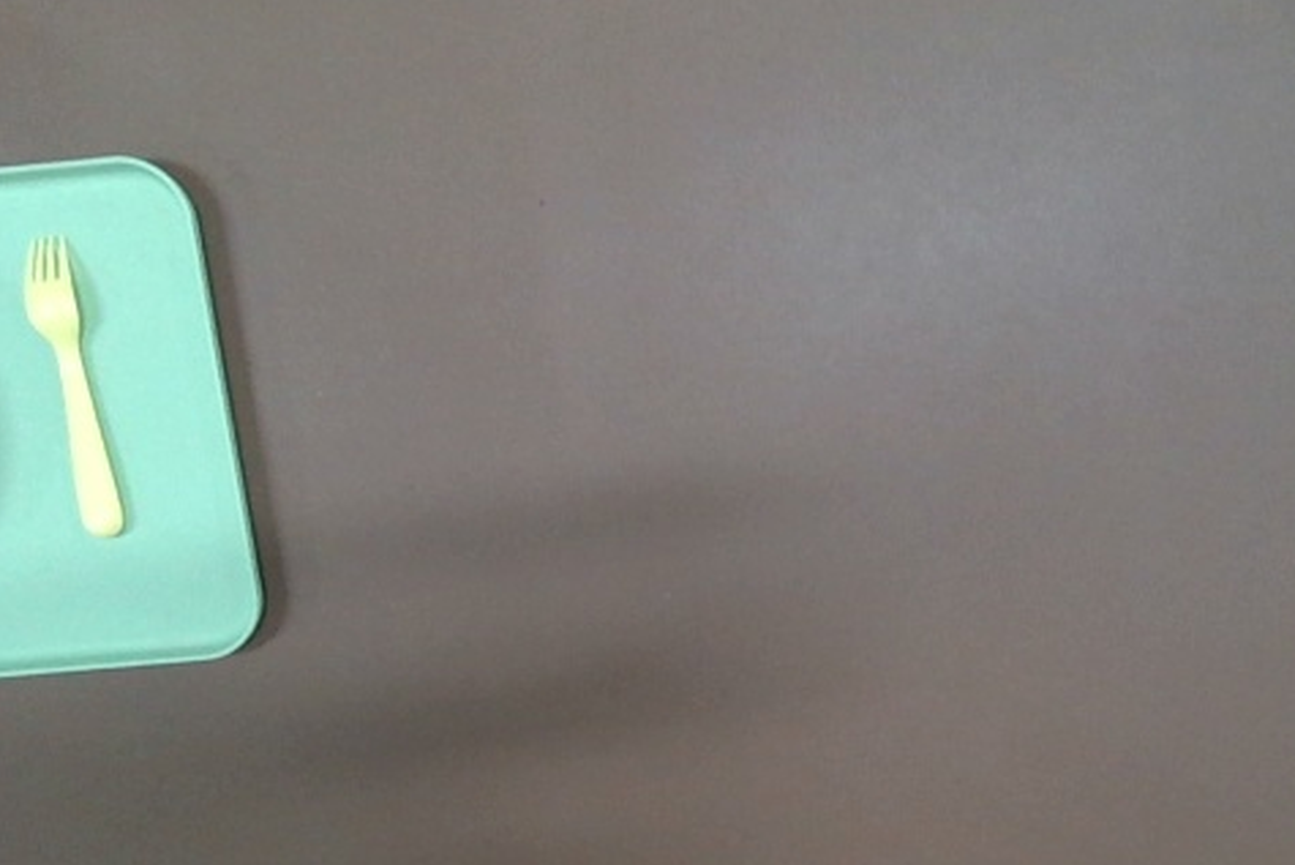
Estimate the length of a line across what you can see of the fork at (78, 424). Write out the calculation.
Real size ≈ 15.7 cm
Edges: (41, 239), (101, 536)
Size in the image = √((101 − 41)² + (536 − 239)²) = 303 px
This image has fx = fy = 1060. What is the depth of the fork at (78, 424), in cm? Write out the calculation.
Depth = focal length × real size ÷ size in the image = 1060 × 15.7 ÷ 303 = 54.9 cm
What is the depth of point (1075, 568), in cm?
56.7
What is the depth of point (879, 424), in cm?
55.5
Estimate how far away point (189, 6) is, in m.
0.53
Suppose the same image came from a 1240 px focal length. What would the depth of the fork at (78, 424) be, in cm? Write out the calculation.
Depth = focal length × real size ÷ size in the image = 1240 × 15.7 ÷ 303 = 64.3 cm
